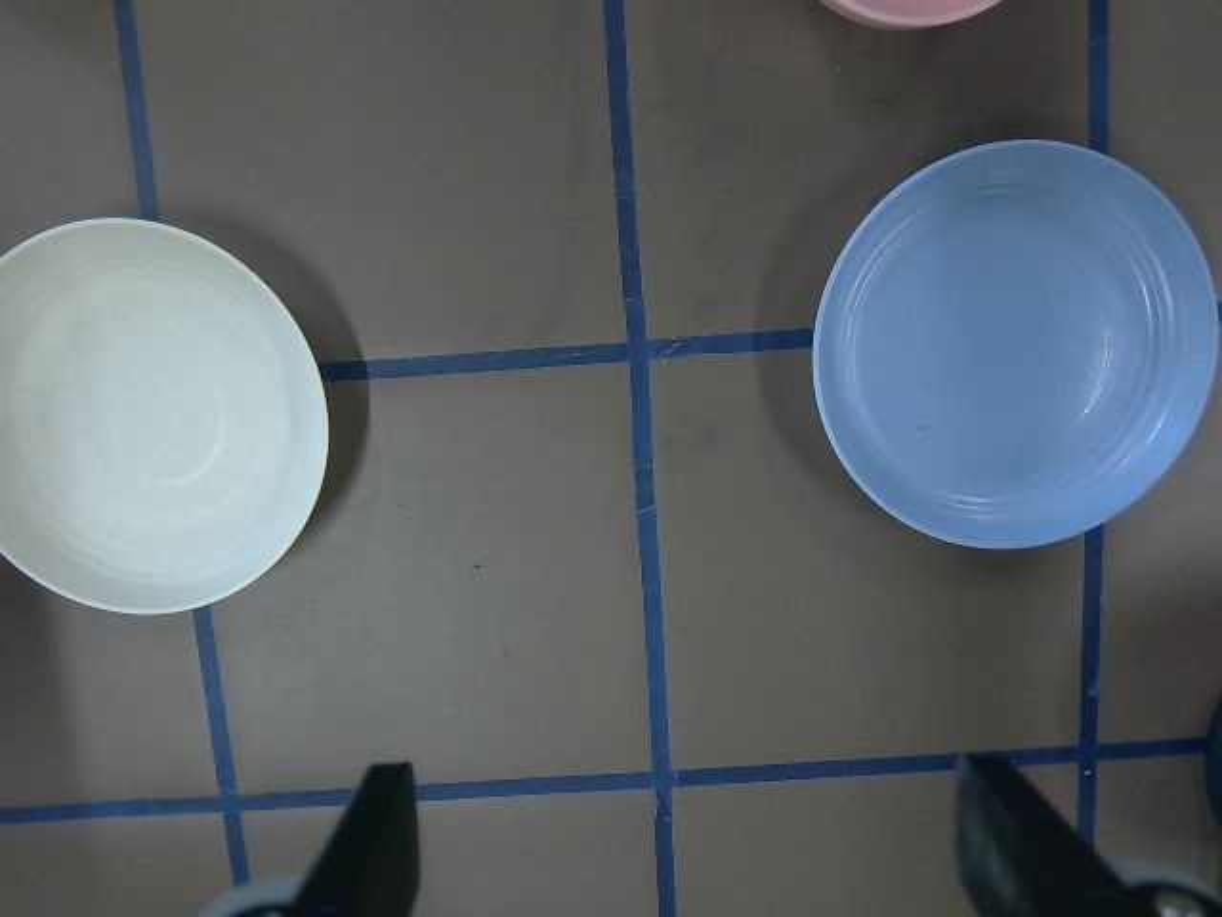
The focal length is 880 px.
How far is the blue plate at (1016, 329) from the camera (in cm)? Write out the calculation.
True span ≈ 19.9 cm
Edge pixels: (868, 492), (1162, 197)
Span in pixels = √((1162 - 868)² + (492 - 197)²) = 416 px
Depth = focal length × true span / span in pixels = 880 × 19.9 / 416 = 42.1 cm
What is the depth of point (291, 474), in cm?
46.4
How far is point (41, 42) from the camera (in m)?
0.443
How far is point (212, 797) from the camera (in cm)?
50.6
